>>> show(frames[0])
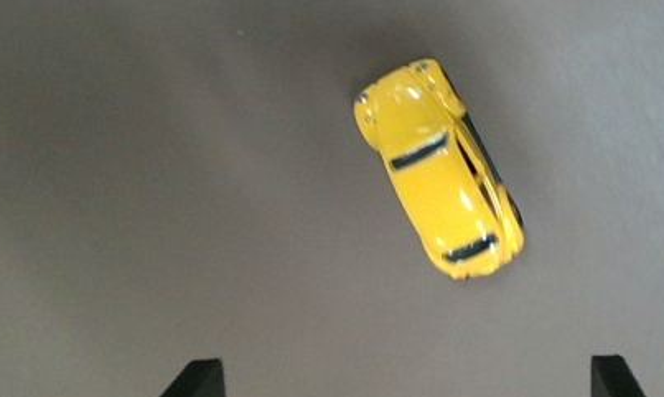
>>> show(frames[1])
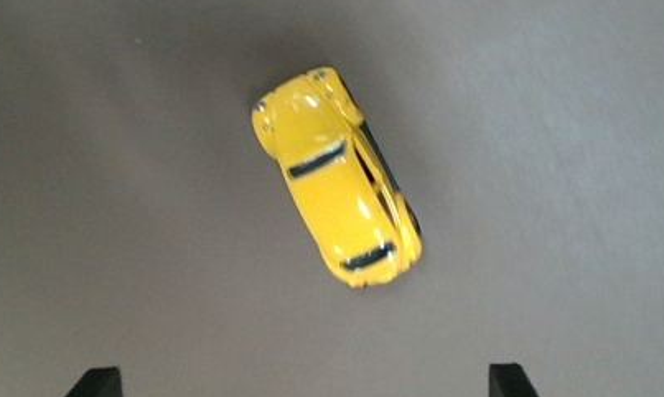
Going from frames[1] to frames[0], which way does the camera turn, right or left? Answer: Left
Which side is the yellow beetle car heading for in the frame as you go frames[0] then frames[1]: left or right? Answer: Left
